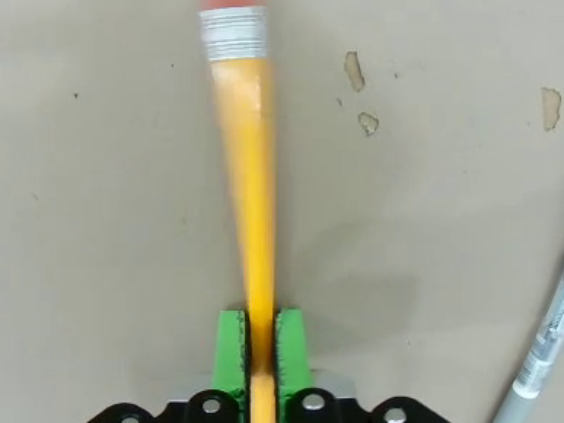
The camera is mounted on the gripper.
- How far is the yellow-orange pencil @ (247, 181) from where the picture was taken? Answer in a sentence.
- The z-distance from the camera to the yellow-orange pencil @ (247, 181) is 132 millimetres.
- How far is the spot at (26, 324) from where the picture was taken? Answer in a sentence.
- The z-distance from the camera to the spot at (26, 324) is 156 millimetres.
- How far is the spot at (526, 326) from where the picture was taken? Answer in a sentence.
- The z-distance from the camera to the spot at (526, 326) is 167 millimetres.
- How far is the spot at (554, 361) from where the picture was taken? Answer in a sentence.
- The z-distance from the camera to the spot at (554, 361) is 175 millimetres.
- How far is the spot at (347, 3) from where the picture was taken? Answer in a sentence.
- The z-distance from the camera to the spot at (347, 3) is 122 millimetres.
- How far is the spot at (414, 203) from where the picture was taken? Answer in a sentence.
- The z-distance from the camera to the spot at (414, 203) is 145 millimetres.
